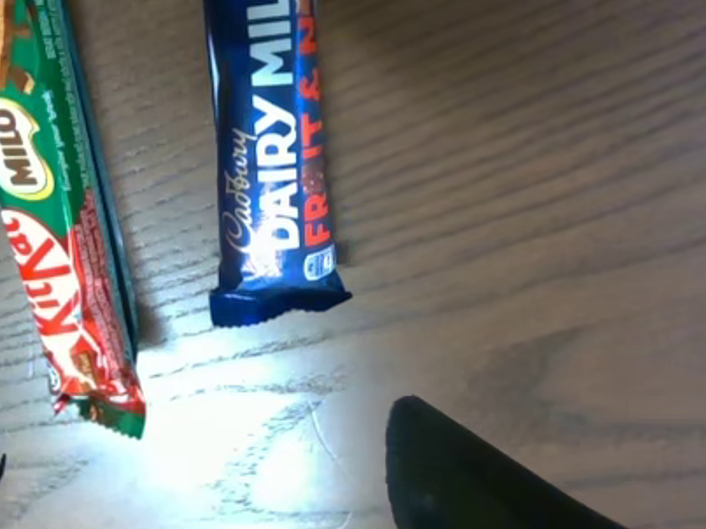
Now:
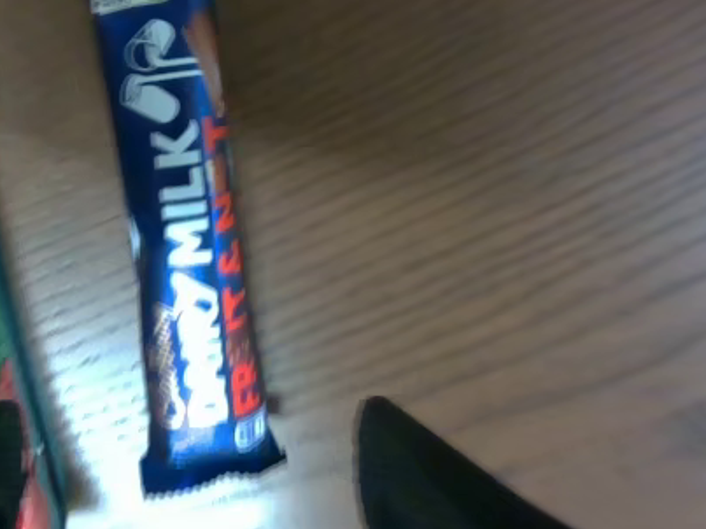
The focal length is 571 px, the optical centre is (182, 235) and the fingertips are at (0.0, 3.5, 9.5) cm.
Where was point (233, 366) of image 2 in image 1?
[307, 196]
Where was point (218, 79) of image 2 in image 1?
out of view
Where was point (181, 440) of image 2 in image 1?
[251, 269]
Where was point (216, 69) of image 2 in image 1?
out of view
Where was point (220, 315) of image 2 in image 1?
[297, 141]
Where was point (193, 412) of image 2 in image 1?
[265, 240]
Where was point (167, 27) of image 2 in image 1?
out of view
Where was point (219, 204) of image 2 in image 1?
[303, 25]
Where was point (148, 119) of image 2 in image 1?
out of view
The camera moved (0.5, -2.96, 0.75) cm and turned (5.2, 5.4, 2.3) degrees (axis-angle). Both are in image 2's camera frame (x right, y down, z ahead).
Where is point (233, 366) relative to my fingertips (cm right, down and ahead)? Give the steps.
Same point in image 1: (307, 196)
Lens distortion: small
Corrected for the turn = (307, 196) rotated by (-5.2, -5.4, -2.3) degrees = (251, 244)
Parallax in y = 244 − 366 = -122 px
Pixels from centre = 244 − 235 = 9 px
Depth = (focal length × move down − pixels from centre × move ahead) ÷ parallax = (571 × (-2.96) − 9 × 0.75) ÷ (-122) = (-1690.16 − 6.75) ÷ (-122) = -1696.91 ÷ (-122) = 13.9 cm
Right of the camera = (x − centre x) × depth ÷ focal length = (233 − 182) × 13.9 ÷ 571 = 1.2 cm
Down from the camera = (y − centre y) × depth ÷ focal length = (366 − 235) × 13.9 ÷ 571 = 3.2 cm
Offset = (right, down, depth) − fingertips = (1.2, 3.2, 13.9) − (0.0, 3.5, 9.5) = (1.2, -0.3, 4.4) cm
Would the fingertips close on that exact spot? no
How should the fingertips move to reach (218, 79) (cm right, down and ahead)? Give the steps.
Same point in image 1: out of view, so can't triangulate
Depth by eye ≈ 12.5 cm
Right of the camera = (x − centre x) × depth ÷ focal length = (218 − 182) × 12.5 ÷ 571 = 0.8 cm
Down from the camera = (y − centre y) × depth ÷ focal length = (79 − 235) × 12.5 ÷ 571 = -3.4 cm
Offset = (right, down, depth) − fingertips = (0.8, -3.4, 12.5) − (0.0, 3.5, 9.5) = (0.8, -6.9, 3.0) cm
Would the fingertips close on that exact spot? no
